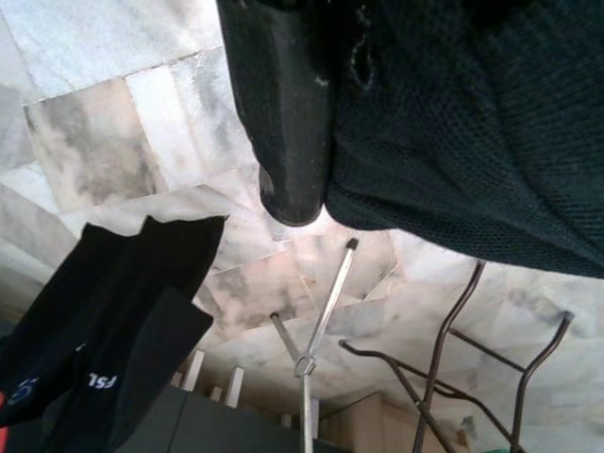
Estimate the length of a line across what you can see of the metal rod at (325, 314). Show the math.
Actual span ≈ 33.9 cm
Edge pixels: (309, 356), (355, 239)
Span in the image = sqrt((355 - 309)^2 + (356 - 239)^2) = 126 px
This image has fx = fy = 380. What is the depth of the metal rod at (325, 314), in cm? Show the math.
Depth = focal length * actual span / span in the image = 380 * 33.9 / 126 = 102.2 cm
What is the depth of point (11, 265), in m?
1.246
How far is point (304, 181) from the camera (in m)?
0.079
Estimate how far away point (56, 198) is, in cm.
103.9
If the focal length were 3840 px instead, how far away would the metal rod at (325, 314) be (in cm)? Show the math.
Depth = focal length * actual span / span in the image = 3840 * 33.9 / 126 = 1033.1 cm
